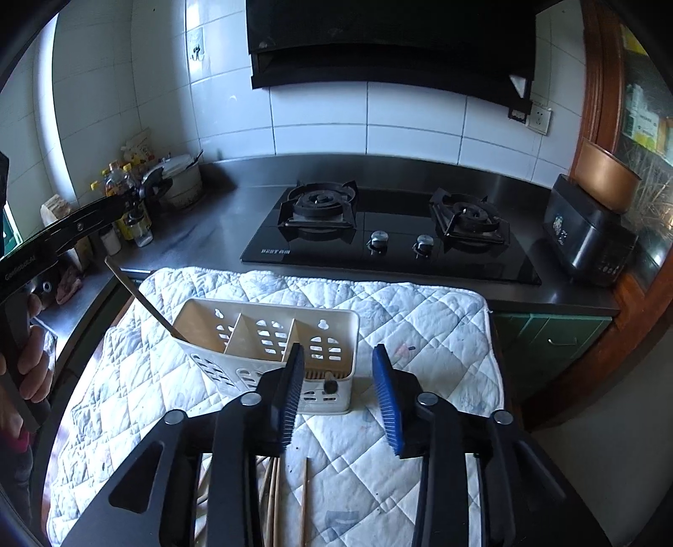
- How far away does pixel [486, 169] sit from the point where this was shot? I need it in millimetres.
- I'd say 754 mm.
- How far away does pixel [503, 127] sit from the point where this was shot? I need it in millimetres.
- I'd say 625 mm.
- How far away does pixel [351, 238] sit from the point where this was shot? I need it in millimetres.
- I'd say 631 mm.
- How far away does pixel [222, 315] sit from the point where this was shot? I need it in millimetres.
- I'd say 280 mm.
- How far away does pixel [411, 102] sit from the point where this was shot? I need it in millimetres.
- I'd say 652 mm.
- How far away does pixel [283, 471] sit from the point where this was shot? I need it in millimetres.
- I'd say 251 mm.
